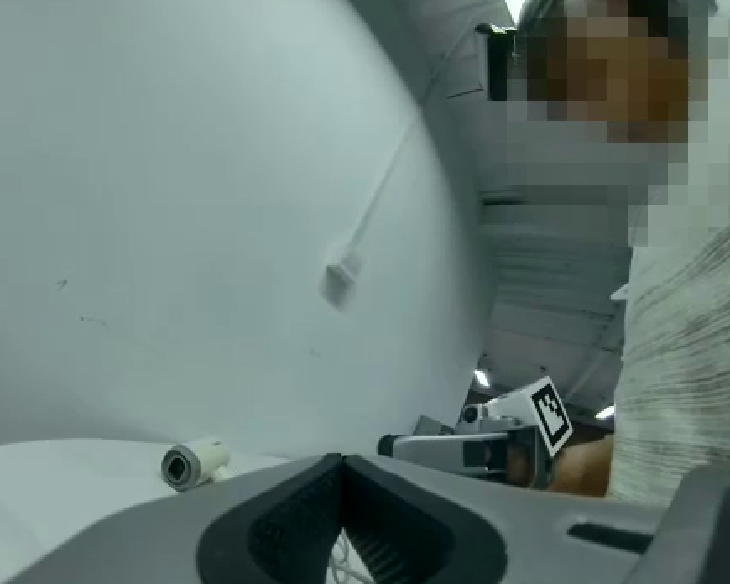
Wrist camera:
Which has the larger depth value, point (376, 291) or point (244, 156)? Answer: Point (376, 291).
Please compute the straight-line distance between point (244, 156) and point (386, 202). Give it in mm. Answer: 513 millimeters.
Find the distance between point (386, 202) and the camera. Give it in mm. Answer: 888 millimeters.
